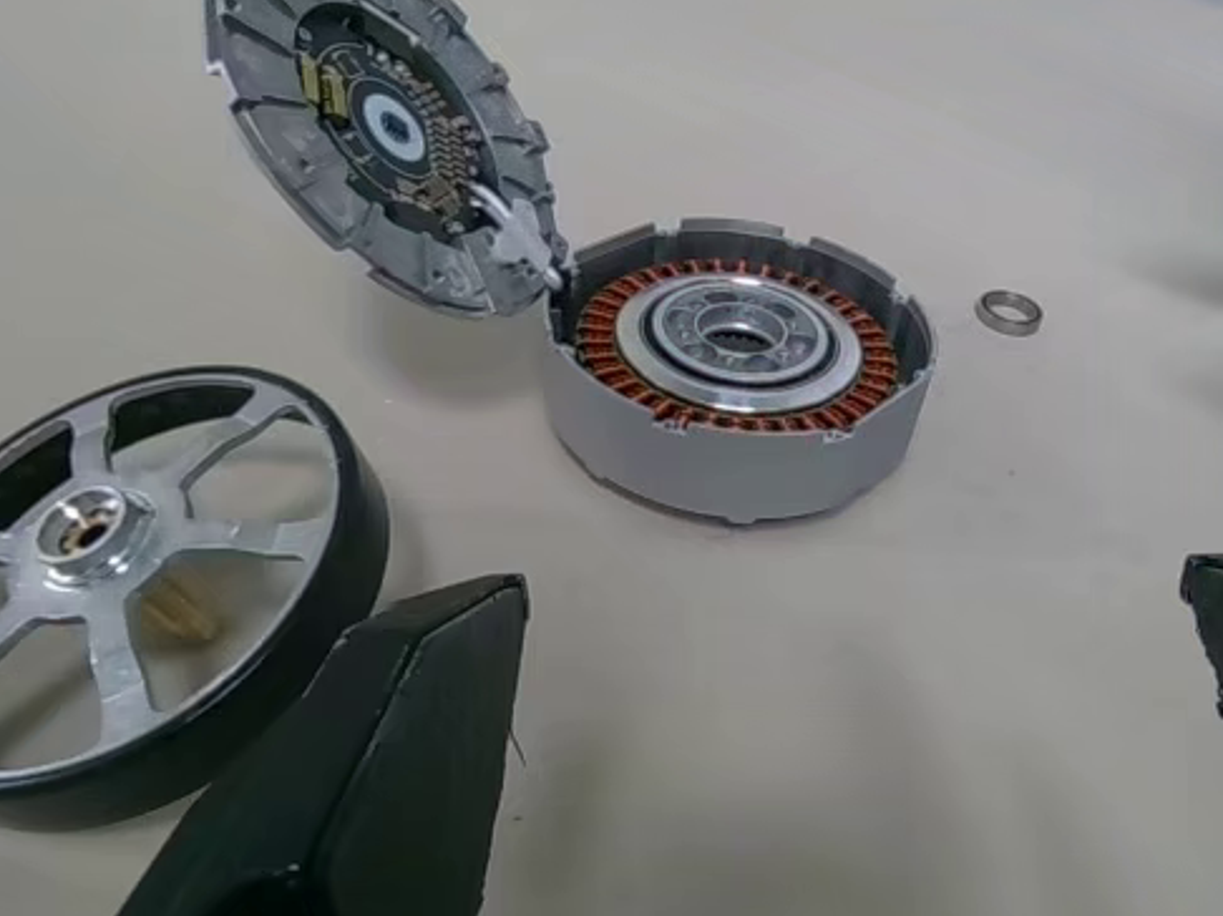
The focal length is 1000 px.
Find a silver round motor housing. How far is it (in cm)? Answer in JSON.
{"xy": [731, 464], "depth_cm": 18.9}
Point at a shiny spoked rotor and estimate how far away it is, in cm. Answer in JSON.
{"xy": [86, 522], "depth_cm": 14.6}
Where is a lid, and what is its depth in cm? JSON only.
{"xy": [373, 111], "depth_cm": 18.5}
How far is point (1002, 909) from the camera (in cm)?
15.3
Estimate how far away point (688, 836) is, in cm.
15.1
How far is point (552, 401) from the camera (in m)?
0.20
